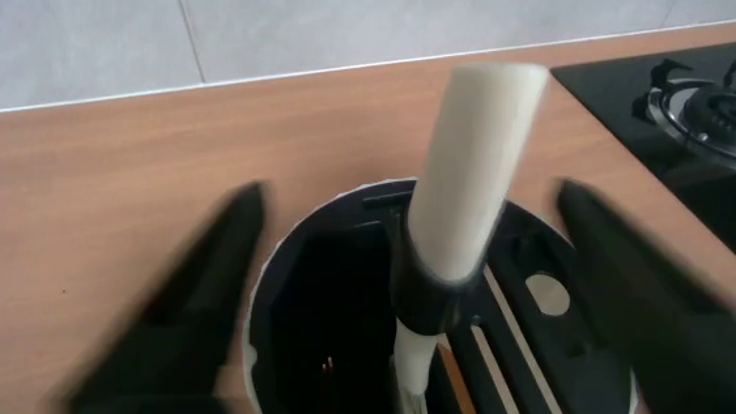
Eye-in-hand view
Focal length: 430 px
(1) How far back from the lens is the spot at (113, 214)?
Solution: 37.5 cm
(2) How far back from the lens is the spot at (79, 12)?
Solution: 42.9 cm
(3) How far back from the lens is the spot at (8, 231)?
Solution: 35.9 cm
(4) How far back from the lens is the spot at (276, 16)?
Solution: 48.5 cm
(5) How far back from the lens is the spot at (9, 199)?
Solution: 38.1 cm
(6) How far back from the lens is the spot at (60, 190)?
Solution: 39.0 cm
